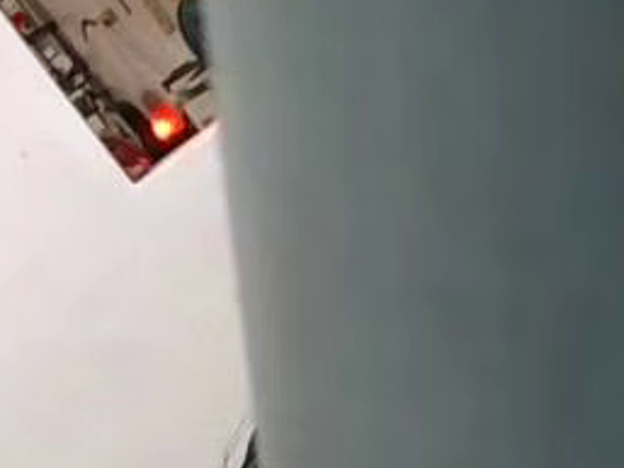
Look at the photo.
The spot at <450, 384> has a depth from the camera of 50mm.
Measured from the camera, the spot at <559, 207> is 45mm away.
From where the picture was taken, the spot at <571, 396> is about 47mm away.
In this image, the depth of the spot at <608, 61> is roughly 42mm.
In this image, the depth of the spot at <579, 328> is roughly 46mm.
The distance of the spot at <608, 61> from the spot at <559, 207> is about 7mm.
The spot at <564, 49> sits 43mm from the camera.
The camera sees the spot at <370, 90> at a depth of 47mm.
